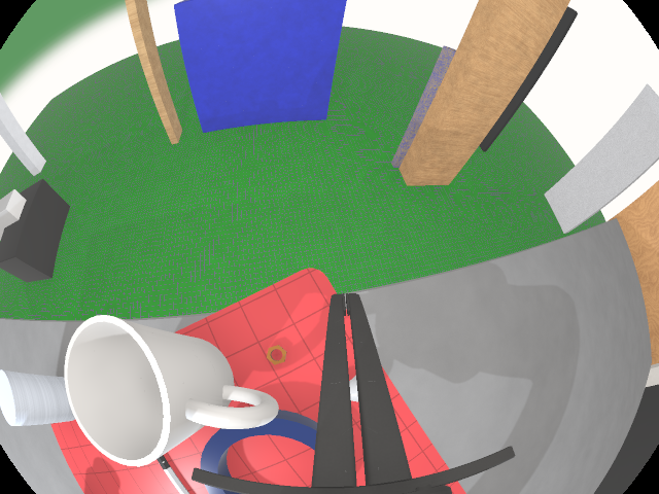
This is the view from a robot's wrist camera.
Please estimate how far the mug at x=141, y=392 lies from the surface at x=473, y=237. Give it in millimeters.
1416 millimetres

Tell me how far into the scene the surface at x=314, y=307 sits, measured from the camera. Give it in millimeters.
176 millimetres

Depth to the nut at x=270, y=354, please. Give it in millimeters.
151 millimetres

